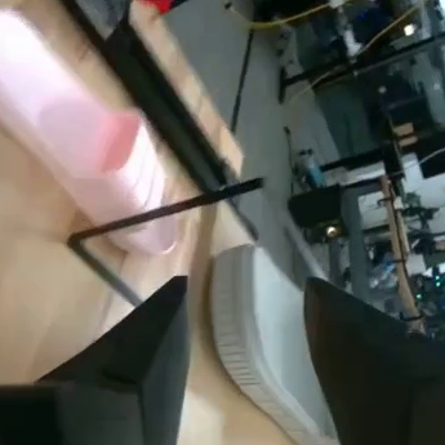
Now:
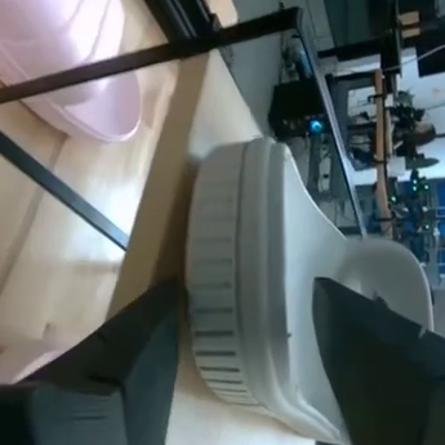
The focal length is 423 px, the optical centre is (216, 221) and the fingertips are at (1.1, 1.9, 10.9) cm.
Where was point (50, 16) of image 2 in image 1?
[124, 185]
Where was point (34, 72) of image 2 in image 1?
[113, 217]
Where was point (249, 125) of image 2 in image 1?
[243, 237]
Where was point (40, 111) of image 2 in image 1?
[113, 238]
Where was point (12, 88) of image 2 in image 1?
[99, 227]
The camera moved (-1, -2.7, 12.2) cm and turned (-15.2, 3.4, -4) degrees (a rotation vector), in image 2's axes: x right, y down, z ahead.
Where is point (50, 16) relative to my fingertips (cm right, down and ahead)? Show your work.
Same point in image 1: (124, 185)
Lens distortion: small
Corrected for the turn = (124, 185) rotated by (15.2, -3.4, 4) degrees = (98, 57)
Shift in x = 98 - 50 = 48 px
Pixels from centre = 98 - 216 = -118 px
Depth = (focal length * move right - pixels from centre * move ahead) / shift = (423 * (-1) - (-118) * 12.2) / 48 = (-423 - (-1439.6)) / 48 = 1016.6 / 48 = 21.2 cm
Right of the camera = (x - centre x) * depth / focal length = (50 - 216) * 21.2 / 423 = -8.3 cm
Down from the camera = (y - centre y) * depth / focal length = (16 - 221) * 21.2 / 423 = -10.3 cm
From the fingertips = (right, down, depth) - fingertips = (-8.3, -10.3, 21.2) - (1.1, 1.9, 10.9) = (-9.4, -12.2, 10.3) cm
Between the fingers? no
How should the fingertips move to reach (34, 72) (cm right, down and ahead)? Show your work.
Same point in image 1: (113, 217)
Lens distortion: small
Corrected for the turn = (113, 217) rotated by (15.2, -3.4, 4) degrees = (86, 92)
Shift in x = 86 - 34 = 52 px
Pixels from centre = 86 - 216 = -130 px
Depth = (focal length * move right - pixels from centre * move ahead) / shift = (423 * (-1) - (-130) * 12.2) / 52 = (-423 - (-1586)) / 52 = 1163 / 52 = 22.4 cm
Right of the camera = (x - centre x) * depth / focal length = (34 - 216) * 22.4 / 423 = -9.6 cm
Down from the camera = (y - centre y) * depth / focal length = (72 - 221) * 22.4 / 423 = -7.9 cm
From the fingertips = (right, down, depth) - fingertips = (-9.6, -7.9, 22.4) - (1.1, 1.9, 10.9) = (-10.7, -9.8, 11.5) cm
Between the fingers? no
